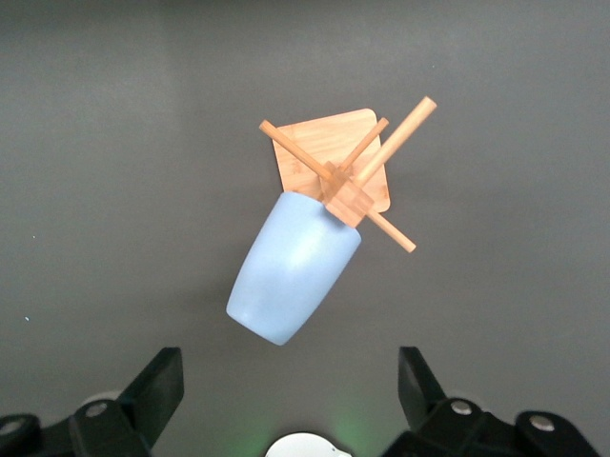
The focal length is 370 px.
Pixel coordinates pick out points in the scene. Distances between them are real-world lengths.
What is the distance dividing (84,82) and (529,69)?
680 mm

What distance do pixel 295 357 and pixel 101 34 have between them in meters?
0.606

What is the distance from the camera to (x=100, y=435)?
9.3cm

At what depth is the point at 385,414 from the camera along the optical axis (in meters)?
0.685

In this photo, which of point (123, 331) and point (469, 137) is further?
point (123, 331)

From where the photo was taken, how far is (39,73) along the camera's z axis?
0.559 metres

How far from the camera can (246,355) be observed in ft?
2.164

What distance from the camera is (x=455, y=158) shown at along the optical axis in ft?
1.917

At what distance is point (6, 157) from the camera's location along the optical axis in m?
0.586

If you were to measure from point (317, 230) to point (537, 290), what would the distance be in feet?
1.756

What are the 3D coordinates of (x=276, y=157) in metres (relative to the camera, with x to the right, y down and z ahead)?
(-0.048, -0.113, 0.576)

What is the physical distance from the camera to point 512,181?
591 mm

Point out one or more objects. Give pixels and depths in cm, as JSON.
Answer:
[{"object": "cup", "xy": [295, 270], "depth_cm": 27.4}]

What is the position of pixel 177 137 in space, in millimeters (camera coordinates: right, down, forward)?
(-204, -145, 578)

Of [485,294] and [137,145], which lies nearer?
[137,145]

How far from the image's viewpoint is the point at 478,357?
0.659 meters

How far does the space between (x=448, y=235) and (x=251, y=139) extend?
35.8 cm

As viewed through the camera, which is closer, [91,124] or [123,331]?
[91,124]
